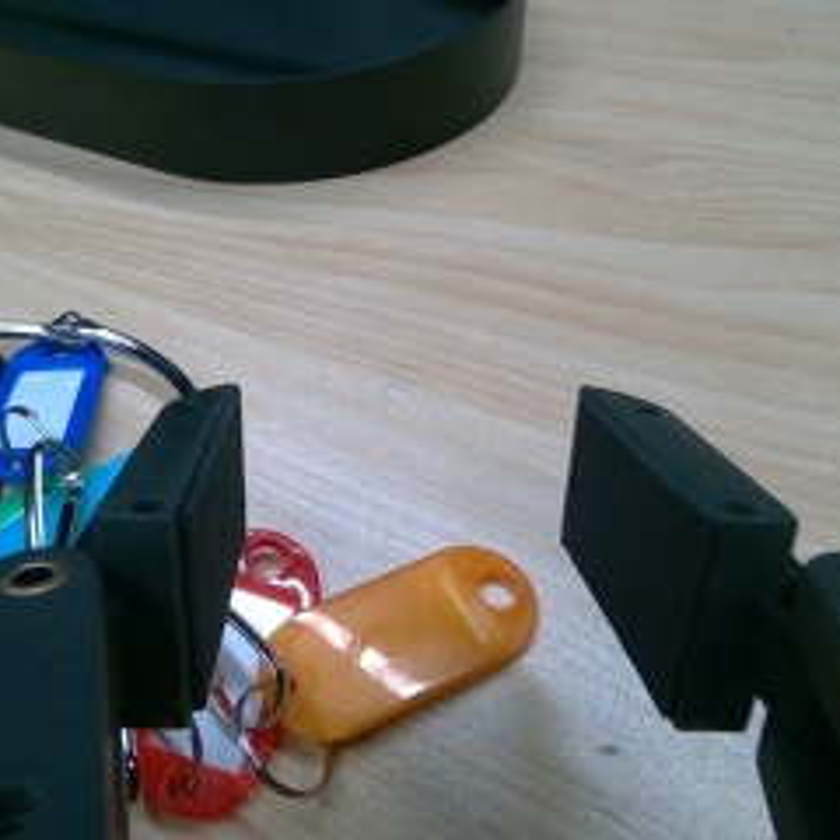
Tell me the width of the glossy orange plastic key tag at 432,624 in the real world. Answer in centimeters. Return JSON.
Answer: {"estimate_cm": 2.1}
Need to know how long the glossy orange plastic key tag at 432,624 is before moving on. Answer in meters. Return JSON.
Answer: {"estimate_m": 0.043}
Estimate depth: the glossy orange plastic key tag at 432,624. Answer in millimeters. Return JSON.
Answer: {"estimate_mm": 123}
